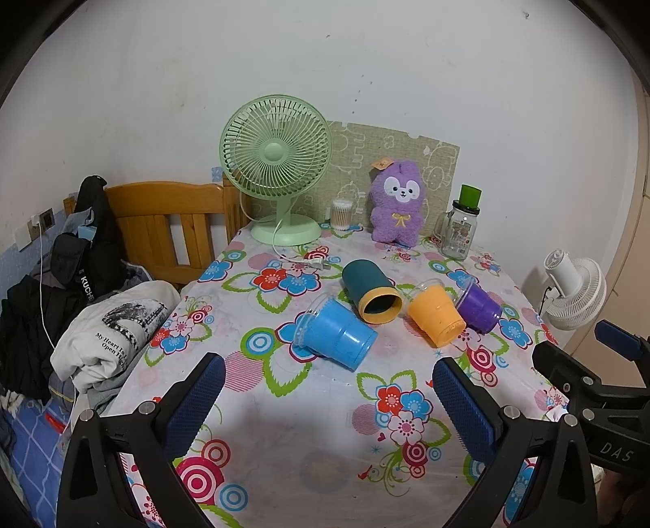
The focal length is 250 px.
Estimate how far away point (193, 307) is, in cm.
36.2
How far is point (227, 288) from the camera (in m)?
0.411
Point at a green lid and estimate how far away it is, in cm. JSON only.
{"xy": [470, 197], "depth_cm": 49.9}
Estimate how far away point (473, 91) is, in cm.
45.0
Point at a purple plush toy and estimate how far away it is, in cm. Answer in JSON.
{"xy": [398, 202], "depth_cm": 56.6}
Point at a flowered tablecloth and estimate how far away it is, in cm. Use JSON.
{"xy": [308, 410], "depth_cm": 24.5}
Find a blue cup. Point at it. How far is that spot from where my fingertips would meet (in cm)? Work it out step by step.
Where the fingertips would meet: pixel (326, 348), depth ≈ 13.1 cm
Blue cup: pixel (334, 332), depth ≈ 27.5 cm
Ahead = object depth - fingertip depth = 27.5 - 13.1 = 14.4 cm
Right of the fingertips ≈ 0.9 cm
Down from the fingertips ≈ 2.0 cm
Straight-line distance = sqrt(ahead^2 + right^2 + down^2) = sqrt(14.4^2 + 0.9^2 + 2.0^2) = 14.6 cm
